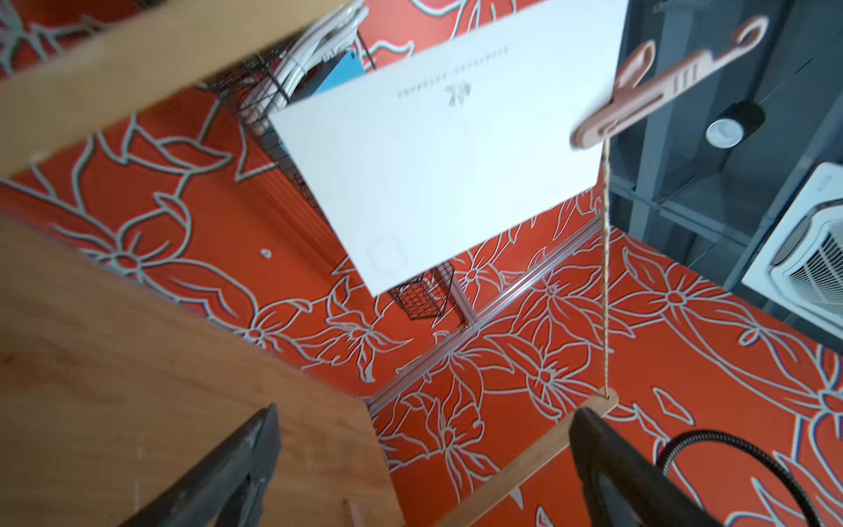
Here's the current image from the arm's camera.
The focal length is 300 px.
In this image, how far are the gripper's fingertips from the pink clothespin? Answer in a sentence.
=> From the end effector fingertips to the pink clothespin it is 0.163 metres.
